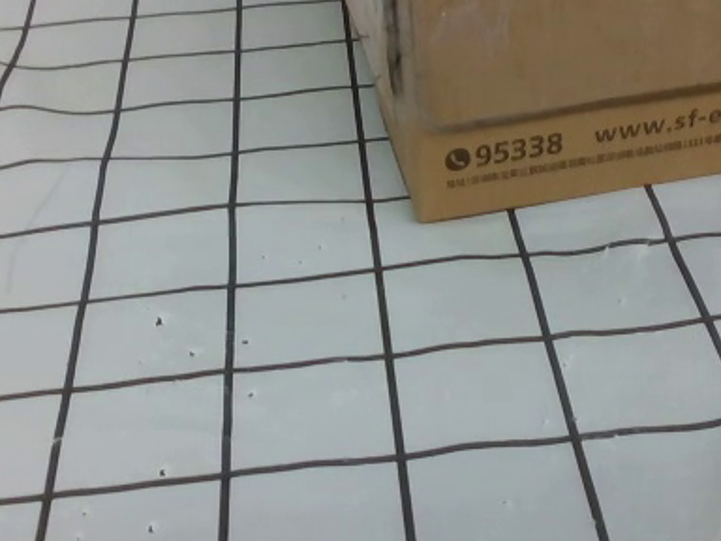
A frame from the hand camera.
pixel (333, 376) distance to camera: 351 millimeters
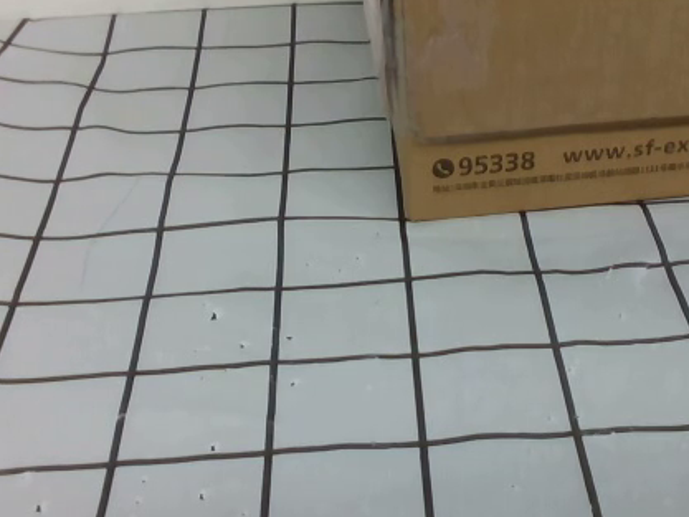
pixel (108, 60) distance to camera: 543 millimeters
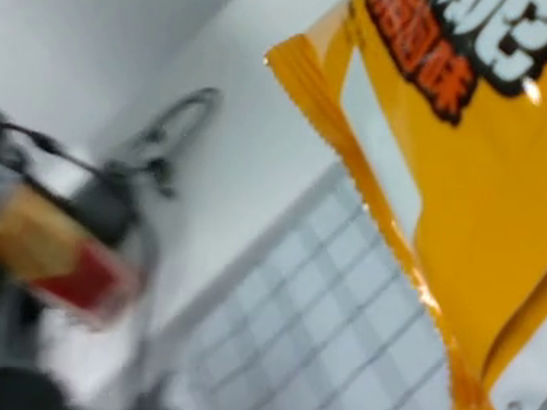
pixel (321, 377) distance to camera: 604 millimeters
